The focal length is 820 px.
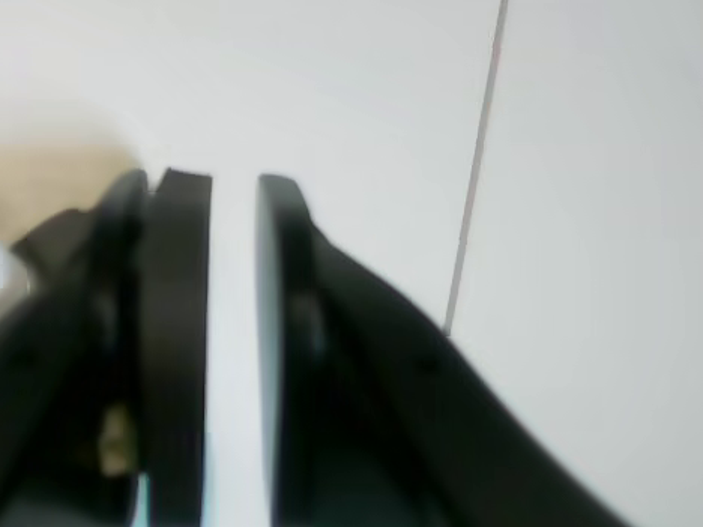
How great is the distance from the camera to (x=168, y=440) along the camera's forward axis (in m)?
0.087

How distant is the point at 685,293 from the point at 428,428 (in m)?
0.152

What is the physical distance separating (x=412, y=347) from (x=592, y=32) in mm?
132

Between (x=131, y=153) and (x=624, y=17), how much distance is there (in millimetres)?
122

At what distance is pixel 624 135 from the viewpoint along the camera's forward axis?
0.649ft

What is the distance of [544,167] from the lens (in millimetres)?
184

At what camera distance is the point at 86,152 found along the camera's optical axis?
130 millimetres

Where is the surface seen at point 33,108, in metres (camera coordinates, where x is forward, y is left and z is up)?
(0.125, 0.050, 0.024)

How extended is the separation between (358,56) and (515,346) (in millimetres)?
68

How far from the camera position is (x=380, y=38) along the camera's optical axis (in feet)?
0.532

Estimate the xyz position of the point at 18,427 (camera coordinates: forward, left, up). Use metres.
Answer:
(0.069, 0.030, -0.015)

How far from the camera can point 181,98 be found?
13.9 cm

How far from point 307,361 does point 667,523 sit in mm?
148

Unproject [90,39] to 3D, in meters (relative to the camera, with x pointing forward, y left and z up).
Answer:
(0.130, 0.042, 0.036)

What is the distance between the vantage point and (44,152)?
12.6 cm

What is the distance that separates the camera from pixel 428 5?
169 millimetres

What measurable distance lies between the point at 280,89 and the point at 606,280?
0.088m

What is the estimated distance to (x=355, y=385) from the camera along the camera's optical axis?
81 mm
